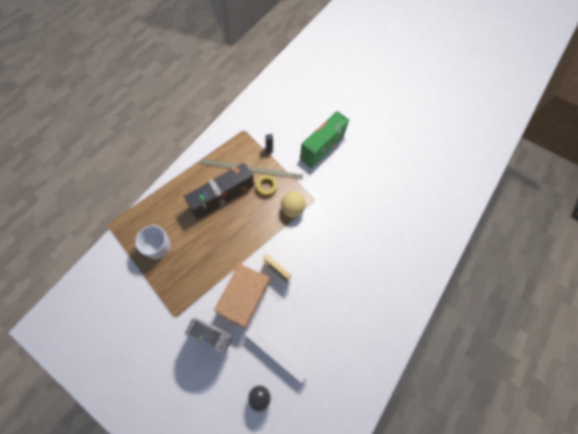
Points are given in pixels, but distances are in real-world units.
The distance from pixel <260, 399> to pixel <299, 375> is 82 millimeters.
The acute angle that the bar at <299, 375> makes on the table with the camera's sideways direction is 37 deg.
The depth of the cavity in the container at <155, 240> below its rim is 46 millimeters.
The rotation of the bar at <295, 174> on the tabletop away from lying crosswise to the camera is 9 deg.
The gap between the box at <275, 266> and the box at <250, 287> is 22 millimeters.
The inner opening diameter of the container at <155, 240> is 58 millimeters.
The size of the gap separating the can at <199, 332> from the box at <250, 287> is 23 millimeters.
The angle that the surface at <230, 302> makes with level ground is 0 deg.
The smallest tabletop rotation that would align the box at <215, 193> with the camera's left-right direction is 35 deg.
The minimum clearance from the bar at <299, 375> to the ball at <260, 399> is 45 millimeters.
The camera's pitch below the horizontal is 68 deg.
